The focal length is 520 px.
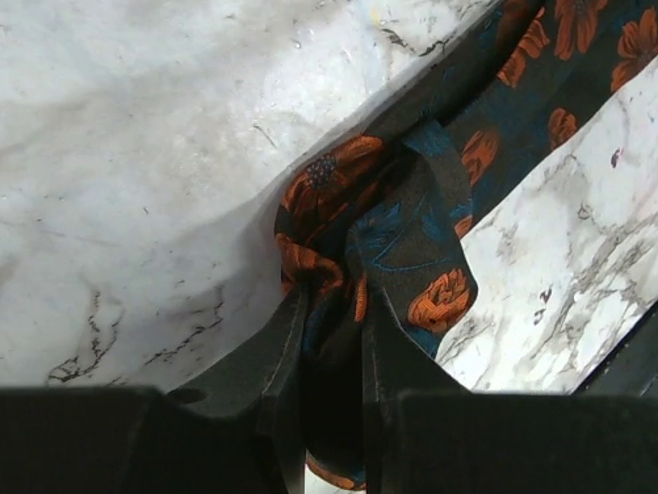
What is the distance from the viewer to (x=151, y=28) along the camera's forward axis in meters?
0.117

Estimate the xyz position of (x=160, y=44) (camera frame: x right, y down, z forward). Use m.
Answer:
(-0.038, -0.046, 0.119)

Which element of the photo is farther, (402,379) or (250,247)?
(250,247)

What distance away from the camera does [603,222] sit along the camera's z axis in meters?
0.267

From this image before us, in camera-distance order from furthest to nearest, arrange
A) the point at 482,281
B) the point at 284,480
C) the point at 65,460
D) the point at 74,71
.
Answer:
the point at 482,281 → the point at 74,71 → the point at 284,480 → the point at 65,460

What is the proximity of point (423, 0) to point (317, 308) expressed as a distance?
0.329 ft

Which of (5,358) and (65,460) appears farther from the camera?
(5,358)

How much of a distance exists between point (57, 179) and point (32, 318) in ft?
0.108

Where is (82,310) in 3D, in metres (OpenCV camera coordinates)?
(-0.059, 0.015, 0.128)

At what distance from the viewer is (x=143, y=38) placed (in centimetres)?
11.6

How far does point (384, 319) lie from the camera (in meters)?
0.114

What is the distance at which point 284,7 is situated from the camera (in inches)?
5.19

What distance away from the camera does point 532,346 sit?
262 mm

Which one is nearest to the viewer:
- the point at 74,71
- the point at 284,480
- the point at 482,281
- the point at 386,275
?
the point at 284,480

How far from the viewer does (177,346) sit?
14.6 cm

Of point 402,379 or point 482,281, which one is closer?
point 402,379

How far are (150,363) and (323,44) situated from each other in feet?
0.326

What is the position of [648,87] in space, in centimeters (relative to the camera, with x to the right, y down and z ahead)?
(16.4, -8.2, 25.1)

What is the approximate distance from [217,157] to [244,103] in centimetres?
1.6

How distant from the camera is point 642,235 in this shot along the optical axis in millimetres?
301

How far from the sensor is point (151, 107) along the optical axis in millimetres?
122

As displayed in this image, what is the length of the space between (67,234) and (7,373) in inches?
1.39

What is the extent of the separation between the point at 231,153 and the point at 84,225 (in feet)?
0.129
